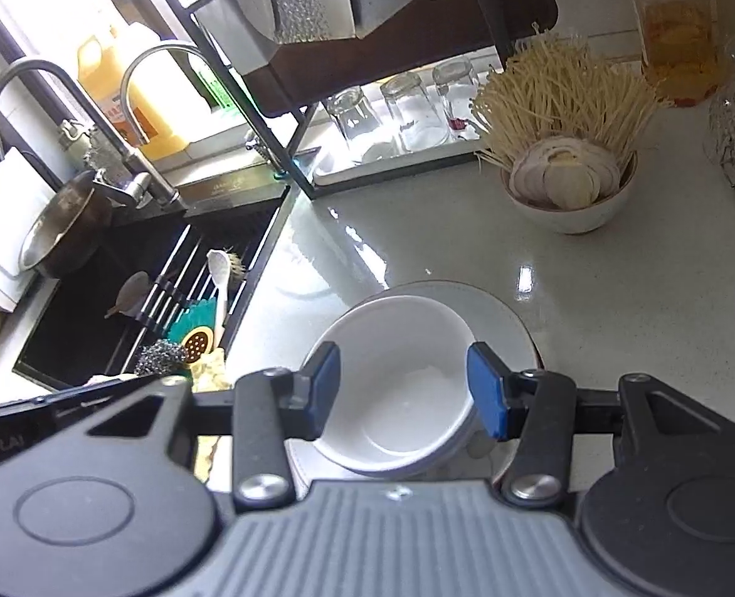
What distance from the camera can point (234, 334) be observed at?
518 mm

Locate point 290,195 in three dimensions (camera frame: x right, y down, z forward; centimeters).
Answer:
(-10.8, -14.1, 62.6)

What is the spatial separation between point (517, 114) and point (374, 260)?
20.8 centimetres

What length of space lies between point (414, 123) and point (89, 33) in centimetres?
69.2

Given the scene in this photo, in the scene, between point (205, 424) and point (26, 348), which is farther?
point (26, 348)

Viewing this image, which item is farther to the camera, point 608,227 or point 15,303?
point 15,303

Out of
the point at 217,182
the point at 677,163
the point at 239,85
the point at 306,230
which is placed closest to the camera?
the point at 677,163

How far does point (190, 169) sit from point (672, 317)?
0.861m

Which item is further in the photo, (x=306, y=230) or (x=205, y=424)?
(x=306, y=230)

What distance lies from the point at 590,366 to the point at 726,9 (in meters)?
0.406

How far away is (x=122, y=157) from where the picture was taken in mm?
732

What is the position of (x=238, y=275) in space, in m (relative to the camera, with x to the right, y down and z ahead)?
(-0.199, -0.032, 0.696)

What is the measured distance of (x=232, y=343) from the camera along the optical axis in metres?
0.513

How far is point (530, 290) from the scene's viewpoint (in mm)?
373

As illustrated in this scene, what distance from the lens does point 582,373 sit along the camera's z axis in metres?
0.312

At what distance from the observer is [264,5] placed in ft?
1.272

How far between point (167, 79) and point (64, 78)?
0.780 feet

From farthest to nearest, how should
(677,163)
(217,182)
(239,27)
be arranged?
1. (217,182)
2. (239,27)
3. (677,163)

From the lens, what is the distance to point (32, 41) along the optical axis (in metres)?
0.865

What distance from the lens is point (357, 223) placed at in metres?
0.521

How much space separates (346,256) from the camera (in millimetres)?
502

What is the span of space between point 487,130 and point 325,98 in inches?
10.20

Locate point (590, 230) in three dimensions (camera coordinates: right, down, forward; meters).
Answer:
(0.197, -0.057, 0.374)
